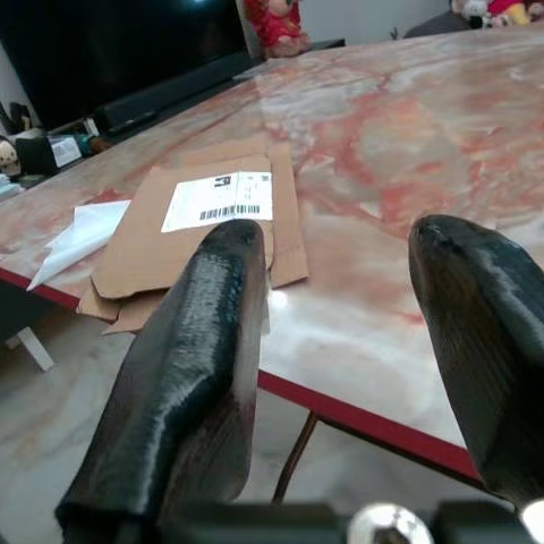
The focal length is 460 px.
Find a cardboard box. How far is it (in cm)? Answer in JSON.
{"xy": [143, 261], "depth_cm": 35.5}
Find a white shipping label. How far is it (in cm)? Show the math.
Position in the image: (238, 195)
Edge pixels: (169, 206), (271, 193)
Span in the image = √((271 − 169)² + (206 − 193)²) = 103 px
Real span ≈ 9.3 cm
Distance = focal length × real span ÷ span in the image = 460 × 9.3 ÷ 103 = 41.5 cm
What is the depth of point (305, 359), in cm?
24.0
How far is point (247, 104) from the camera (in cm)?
76.3
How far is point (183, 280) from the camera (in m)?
0.069
